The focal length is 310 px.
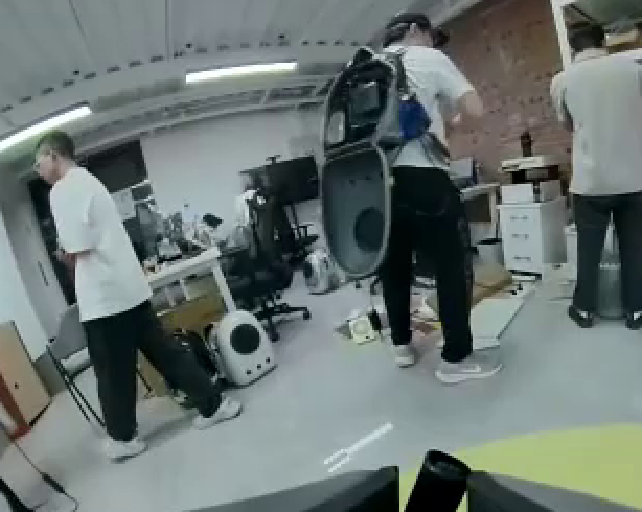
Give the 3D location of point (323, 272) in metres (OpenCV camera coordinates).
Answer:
(0.017, 0.163, 3.247)

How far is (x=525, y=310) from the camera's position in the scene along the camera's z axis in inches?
62.40

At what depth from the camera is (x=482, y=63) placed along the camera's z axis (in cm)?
253.2

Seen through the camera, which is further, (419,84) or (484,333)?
(484,333)

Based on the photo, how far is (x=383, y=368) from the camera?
1535 mm

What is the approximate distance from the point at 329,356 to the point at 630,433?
5.927 ft

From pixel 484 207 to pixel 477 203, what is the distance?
8.7 centimetres

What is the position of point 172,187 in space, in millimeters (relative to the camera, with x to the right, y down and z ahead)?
(-2109, -991, 4694)

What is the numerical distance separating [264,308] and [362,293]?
860 millimetres

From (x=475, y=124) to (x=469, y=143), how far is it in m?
0.198

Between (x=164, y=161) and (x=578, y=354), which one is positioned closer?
(x=578, y=354)

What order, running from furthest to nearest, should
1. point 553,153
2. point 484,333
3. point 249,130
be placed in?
point 249,130 → point 553,153 → point 484,333

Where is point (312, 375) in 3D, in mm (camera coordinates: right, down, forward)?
(-69, 647, 1715)

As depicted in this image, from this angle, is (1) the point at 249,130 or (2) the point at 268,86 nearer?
(2) the point at 268,86

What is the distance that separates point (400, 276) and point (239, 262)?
1541 mm

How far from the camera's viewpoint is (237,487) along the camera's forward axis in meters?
1.046

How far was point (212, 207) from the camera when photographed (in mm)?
4851

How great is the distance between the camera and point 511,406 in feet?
3.080

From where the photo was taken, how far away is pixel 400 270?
1.367 meters

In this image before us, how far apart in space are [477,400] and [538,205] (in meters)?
1.512

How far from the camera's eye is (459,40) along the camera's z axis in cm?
269.7

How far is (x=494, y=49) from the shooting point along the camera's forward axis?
2.371 m

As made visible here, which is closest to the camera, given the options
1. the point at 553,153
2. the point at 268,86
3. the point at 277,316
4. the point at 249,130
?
the point at 553,153
